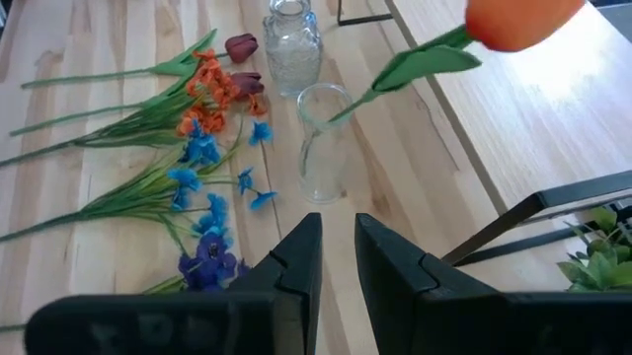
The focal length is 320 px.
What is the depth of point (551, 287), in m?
0.330
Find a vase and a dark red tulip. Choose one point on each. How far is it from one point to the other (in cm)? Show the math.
Vase: at (323, 99), depth: about 27.7 cm
Dark red tulip: at (242, 45), depth: about 45.5 cm
Offset across the image: about 16.1 cm
Depth offset = 45.5 - 27.7 = 17.8 cm
Distance = sqrt(offset across the image^2 + depth offset^2) = sqrt(16.1^2 + 17.8^2) = 24.0 cm
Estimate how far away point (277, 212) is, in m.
0.367
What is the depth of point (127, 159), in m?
0.396
